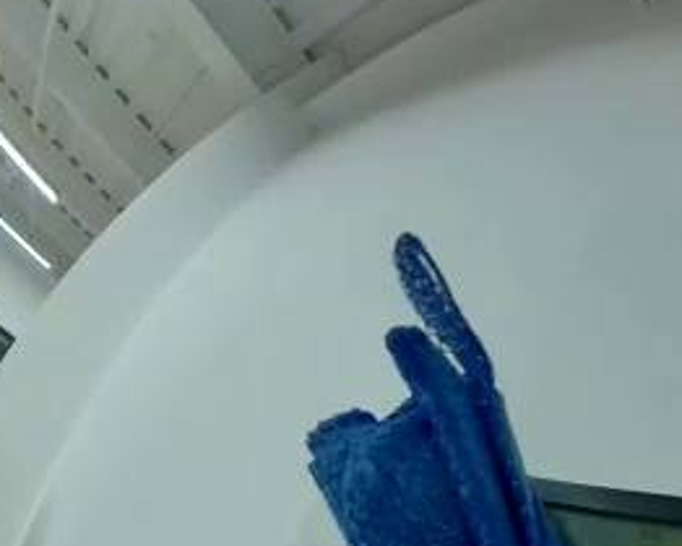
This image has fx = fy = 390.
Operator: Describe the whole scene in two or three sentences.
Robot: A folded blue cloth with a loop at its top rises from the bottom of the view in front of a large, smooth white surface with a curved edge. At the upper left is a pale ceiling with rows of dark slots and two bright strip lights. Part of a dark-edged, greenish object shows at the lower right.
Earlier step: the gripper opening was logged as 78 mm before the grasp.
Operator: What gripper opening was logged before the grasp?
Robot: 78 mm
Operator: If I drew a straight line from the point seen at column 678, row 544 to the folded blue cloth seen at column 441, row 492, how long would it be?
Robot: Estimated: 0.081 meters.
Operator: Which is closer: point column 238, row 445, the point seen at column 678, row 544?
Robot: The point seen at column 678, row 544, it seems.
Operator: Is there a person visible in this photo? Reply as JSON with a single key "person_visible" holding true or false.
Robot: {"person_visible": false}
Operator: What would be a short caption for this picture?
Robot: Blue cloth against a white wall
